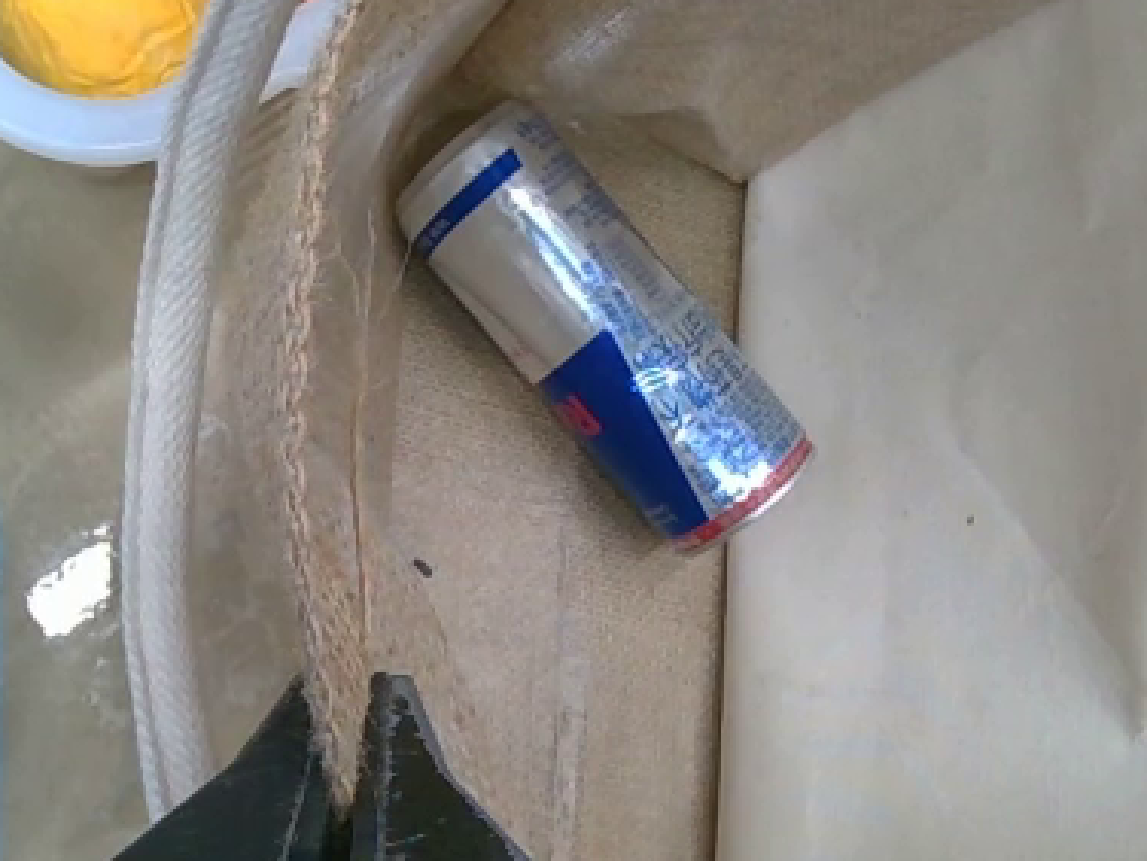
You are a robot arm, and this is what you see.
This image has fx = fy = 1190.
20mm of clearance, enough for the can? no
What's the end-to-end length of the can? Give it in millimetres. 135mm
